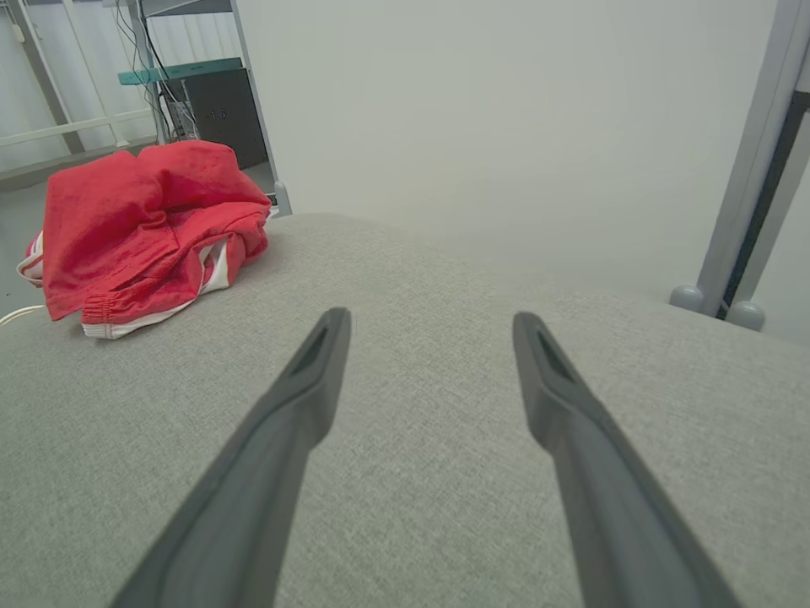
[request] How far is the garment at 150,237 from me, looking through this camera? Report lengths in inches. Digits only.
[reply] 13.2
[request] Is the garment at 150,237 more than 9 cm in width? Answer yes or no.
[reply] yes
